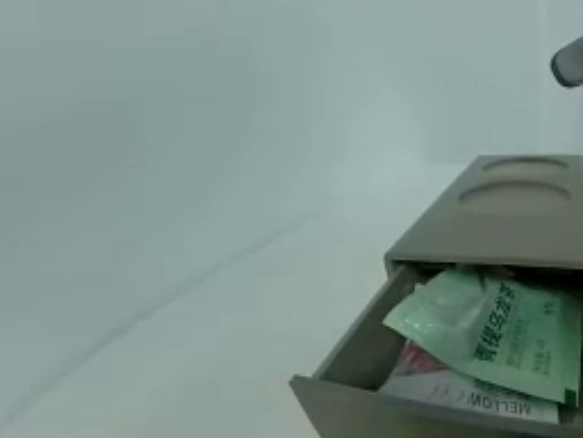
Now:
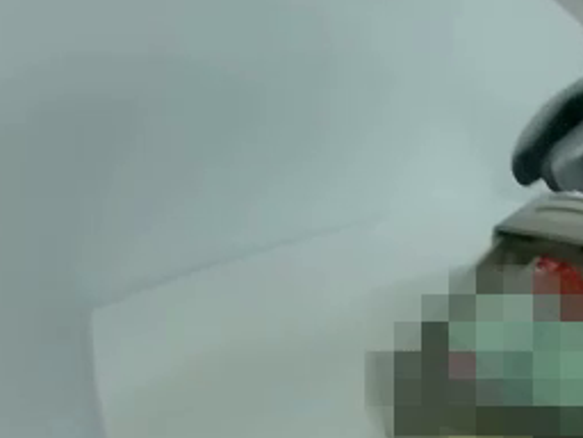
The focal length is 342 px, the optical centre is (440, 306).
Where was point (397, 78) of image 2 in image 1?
[258, 54]
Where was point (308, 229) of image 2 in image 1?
[187, 278]
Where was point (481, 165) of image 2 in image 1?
[402, 133]
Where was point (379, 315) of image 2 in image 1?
[245, 433]
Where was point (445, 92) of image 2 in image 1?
[331, 55]
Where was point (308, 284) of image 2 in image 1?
[169, 381]
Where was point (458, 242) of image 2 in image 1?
[372, 254]
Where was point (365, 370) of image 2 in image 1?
out of view
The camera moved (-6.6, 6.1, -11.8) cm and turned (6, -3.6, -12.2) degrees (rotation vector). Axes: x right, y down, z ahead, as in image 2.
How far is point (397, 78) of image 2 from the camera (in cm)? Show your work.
In image 1: (258, 54)
Lens distortion: too large to triangulate
Depth by eye ~ 50.5 cm
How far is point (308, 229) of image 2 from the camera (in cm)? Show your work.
In image 1: (187, 278)
Lens distortion: too large to triangulate
Depth by eye ~ 48.4 cm
